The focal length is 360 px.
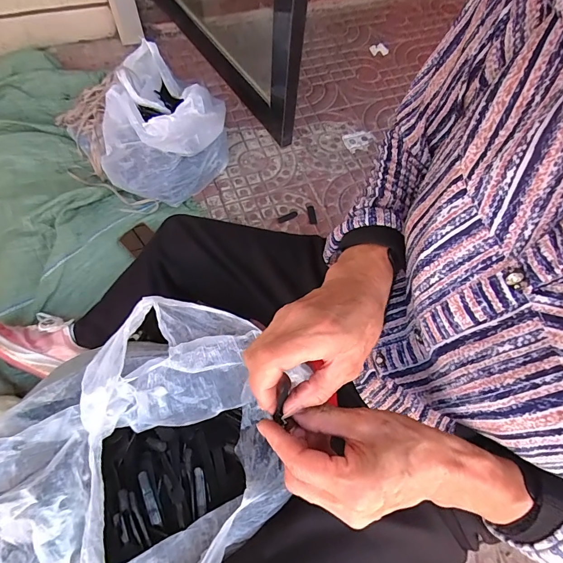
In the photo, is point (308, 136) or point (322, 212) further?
point (308, 136)

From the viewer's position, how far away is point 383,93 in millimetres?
1292

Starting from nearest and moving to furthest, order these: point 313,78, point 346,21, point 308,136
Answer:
point 308,136
point 313,78
point 346,21

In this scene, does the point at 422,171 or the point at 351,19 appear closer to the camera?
the point at 422,171

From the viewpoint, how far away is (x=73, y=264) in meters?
0.839

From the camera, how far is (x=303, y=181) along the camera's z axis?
1038 millimetres

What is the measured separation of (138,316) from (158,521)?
22.9 cm

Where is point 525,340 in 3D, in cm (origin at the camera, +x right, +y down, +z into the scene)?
(13.4, 3.2, 19.7)

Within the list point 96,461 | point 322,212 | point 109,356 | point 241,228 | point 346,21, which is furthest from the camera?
point 346,21

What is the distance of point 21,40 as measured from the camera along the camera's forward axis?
1.160 m

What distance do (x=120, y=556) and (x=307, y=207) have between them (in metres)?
0.828

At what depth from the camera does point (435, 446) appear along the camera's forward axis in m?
0.232

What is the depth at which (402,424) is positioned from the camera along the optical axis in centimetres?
23.9

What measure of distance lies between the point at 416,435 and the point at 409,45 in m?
1.661

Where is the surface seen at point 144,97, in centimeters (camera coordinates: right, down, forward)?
(-35.1, -46.8, 91.6)

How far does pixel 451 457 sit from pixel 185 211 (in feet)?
2.768

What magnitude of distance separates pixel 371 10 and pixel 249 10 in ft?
1.753

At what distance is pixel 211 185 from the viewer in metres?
1.008

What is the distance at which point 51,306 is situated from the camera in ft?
2.615

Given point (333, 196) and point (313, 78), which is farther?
point (313, 78)

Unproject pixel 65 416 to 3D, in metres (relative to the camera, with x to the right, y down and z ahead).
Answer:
(-0.230, 0.143, 0.381)

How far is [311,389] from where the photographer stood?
0.813 feet

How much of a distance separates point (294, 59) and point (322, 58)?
2.131 feet
